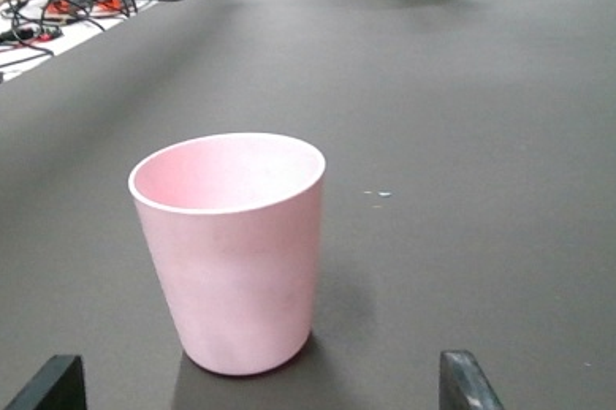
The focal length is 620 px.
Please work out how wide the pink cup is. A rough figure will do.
About 6 cm.
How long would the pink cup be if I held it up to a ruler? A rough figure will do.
Approximately 10 cm.
